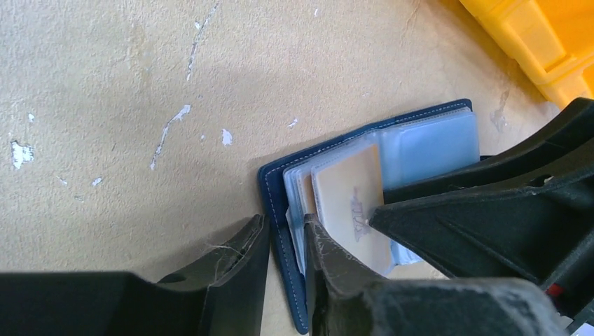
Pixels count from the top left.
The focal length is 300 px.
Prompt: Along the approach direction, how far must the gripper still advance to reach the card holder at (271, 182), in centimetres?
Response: approximately 1.5 centimetres

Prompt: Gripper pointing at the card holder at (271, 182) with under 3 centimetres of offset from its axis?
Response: yes

